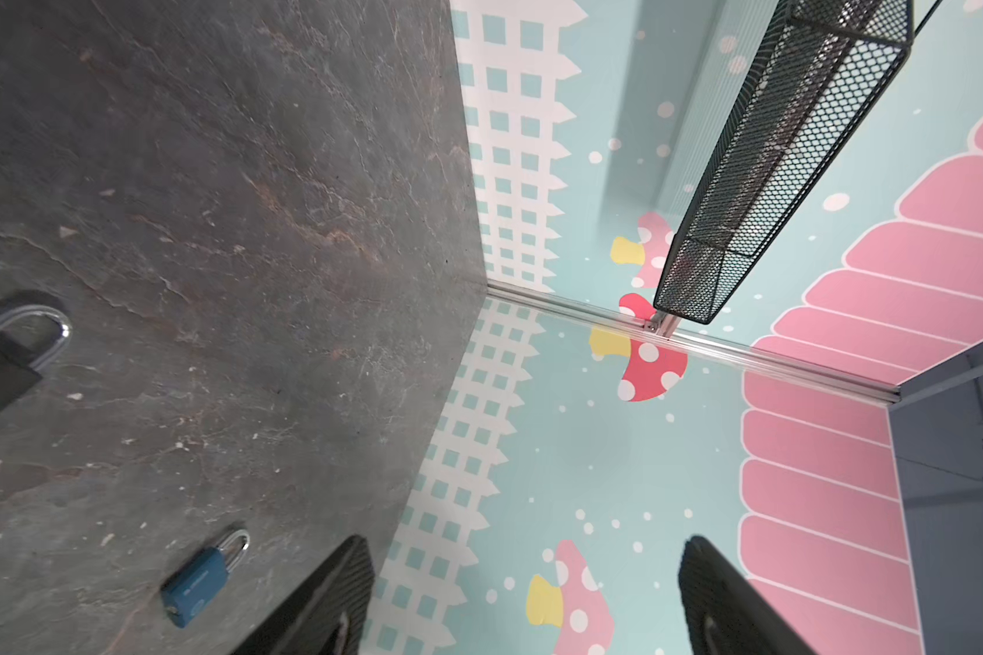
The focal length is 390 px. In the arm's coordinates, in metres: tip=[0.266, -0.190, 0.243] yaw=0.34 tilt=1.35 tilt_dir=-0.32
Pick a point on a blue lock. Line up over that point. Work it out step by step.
Blue lock: pixel (199, 583)
Spot straight below the gripper: left of the picture
Error right in the picture ≈ -0.080 m (measured in the arm's xy plane; from this camera angle, the point appears right of the landing spot)
Error up in the picture ≈ -0.222 m
Picture right, in the arm's axes = (cos(yaw), sin(yaw)) = (cos(0.34), sin(0.34)) = (0.943, 0.333)
Picture up, in the arm's axes = (-sin(yaw), cos(yaw)) = (-0.333, 0.943)
Move = error right × picture right + error up × picture up = -0.080 × (0.943, 0.333) + (-0.222) × (-0.333, 0.943) = (-0.002, -0.236) m
Goal = tip + move = (0.266, -0.190) + (-0.002, -0.236) = (0.264, -0.426) m
Distance to move = √((-0.002)² + (-0.236)²) = 0.236 m
Lined up before moving (within 0.02 m)? 0.236 ≥ 0.02, so no
